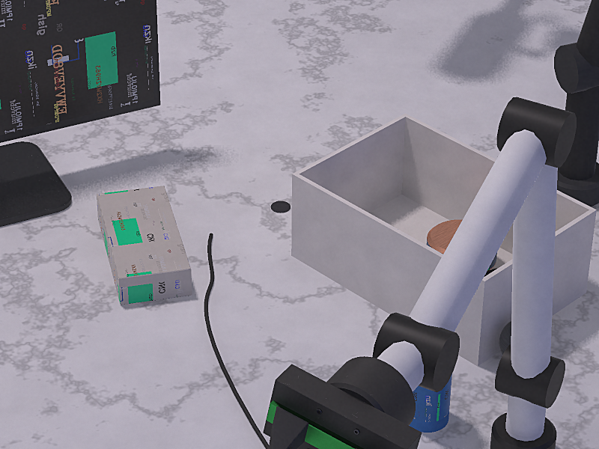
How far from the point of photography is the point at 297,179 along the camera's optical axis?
7.125 feet

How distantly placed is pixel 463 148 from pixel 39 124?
54.2 cm

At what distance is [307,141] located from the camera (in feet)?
8.07

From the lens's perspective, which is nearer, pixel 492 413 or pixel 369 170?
pixel 492 413

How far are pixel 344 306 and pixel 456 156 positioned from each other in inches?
9.65

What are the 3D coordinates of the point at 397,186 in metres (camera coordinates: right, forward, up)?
(0.125, 2.337, 0.048)

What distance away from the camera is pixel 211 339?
209.9cm

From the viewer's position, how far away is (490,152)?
2442 millimetres

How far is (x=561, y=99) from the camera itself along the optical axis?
255.8 cm

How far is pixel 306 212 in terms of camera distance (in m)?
2.19

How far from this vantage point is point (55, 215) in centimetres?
230.9

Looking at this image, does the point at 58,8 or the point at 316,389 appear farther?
the point at 58,8

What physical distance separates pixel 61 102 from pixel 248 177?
262mm

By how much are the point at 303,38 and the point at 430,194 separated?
0.48 meters

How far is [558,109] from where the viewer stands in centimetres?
165.2

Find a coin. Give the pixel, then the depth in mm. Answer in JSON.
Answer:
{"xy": [280, 206], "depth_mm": 2327}

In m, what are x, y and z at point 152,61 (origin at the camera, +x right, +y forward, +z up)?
(-0.190, 2.355, 0.210)

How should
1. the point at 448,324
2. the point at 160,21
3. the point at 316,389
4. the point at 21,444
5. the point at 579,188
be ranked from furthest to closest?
the point at 160,21 → the point at 579,188 → the point at 21,444 → the point at 448,324 → the point at 316,389
